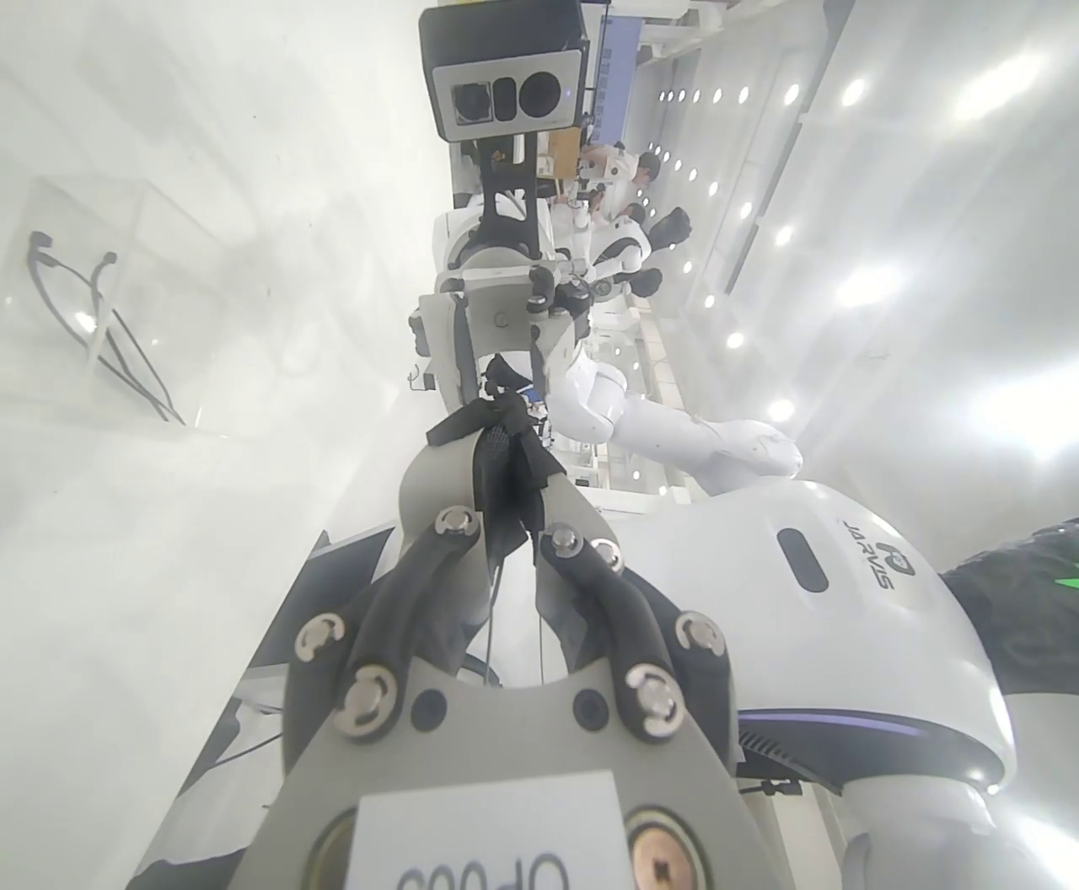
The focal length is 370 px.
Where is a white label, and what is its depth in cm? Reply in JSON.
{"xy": [552, 833], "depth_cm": 4.5}
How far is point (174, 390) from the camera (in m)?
0.208
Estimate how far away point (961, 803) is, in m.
0.294
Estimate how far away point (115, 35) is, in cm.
16.7
